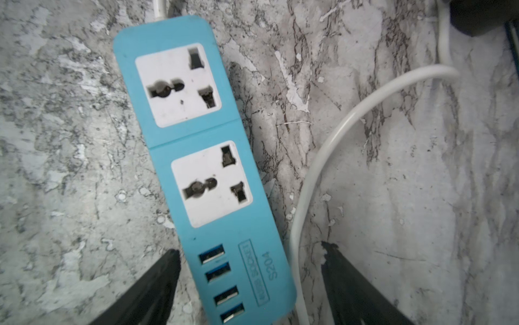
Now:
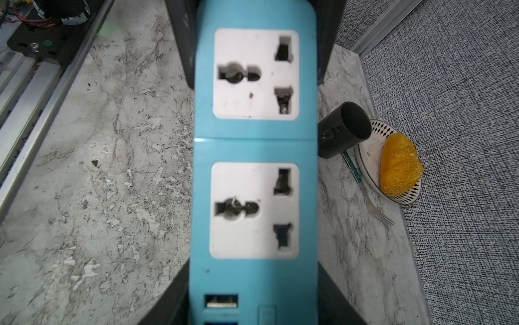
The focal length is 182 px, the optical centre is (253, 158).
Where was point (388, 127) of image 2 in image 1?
out of view
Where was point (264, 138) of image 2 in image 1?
moved
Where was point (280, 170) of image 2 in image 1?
moved
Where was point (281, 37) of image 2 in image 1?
moved
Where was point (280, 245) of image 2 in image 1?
moved
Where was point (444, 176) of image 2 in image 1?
out of view
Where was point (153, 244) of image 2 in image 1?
[34, 201]
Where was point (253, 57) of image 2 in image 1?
moved
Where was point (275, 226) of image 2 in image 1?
moved
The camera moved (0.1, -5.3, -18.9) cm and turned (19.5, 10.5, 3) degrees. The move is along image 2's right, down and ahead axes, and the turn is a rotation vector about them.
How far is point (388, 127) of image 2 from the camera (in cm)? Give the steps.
In image 1: out of view, so can't triangulate
Depth by eye ≈ 49.6 cm
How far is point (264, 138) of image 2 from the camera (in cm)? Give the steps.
In image 1: it moved, so can't triangulate
Depth by eye ≈ 6.9 cm
